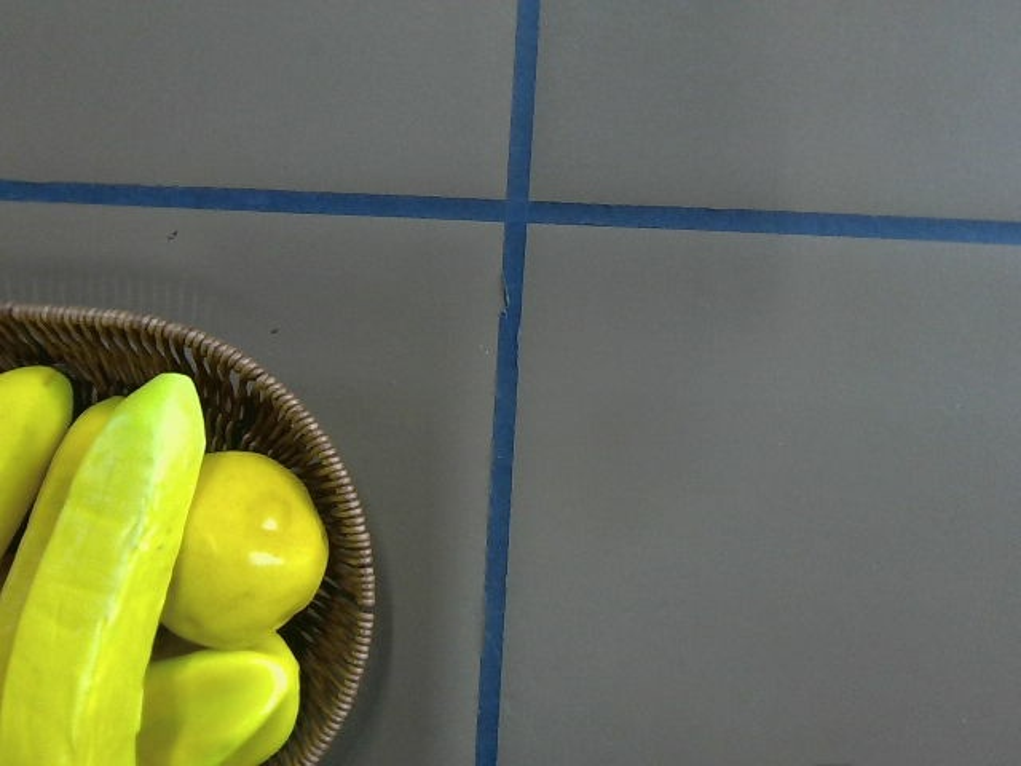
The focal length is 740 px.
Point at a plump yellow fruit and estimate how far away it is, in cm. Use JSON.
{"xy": [249, 567], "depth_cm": 27.2}
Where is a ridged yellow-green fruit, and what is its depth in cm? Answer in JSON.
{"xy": [98, 591], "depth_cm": 23.4}
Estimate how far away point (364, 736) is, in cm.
34.8
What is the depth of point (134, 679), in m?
0.243
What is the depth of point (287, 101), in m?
0.337
